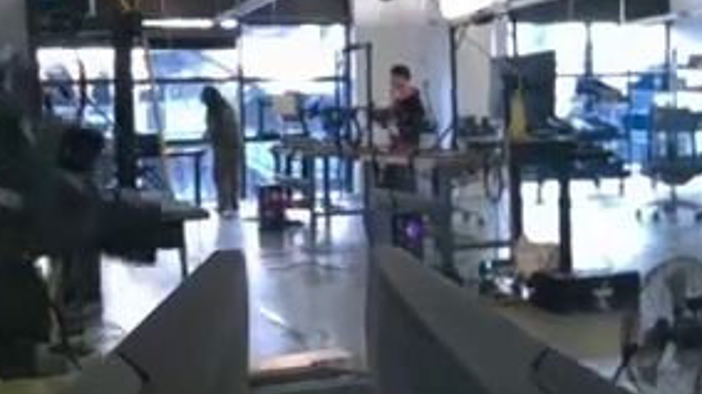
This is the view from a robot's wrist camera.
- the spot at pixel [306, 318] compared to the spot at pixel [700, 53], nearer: the spot at pixel [306, 318]
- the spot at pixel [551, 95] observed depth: 4.80 m
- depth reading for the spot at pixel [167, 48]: 5.42 m
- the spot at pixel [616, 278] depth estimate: 4.60 m
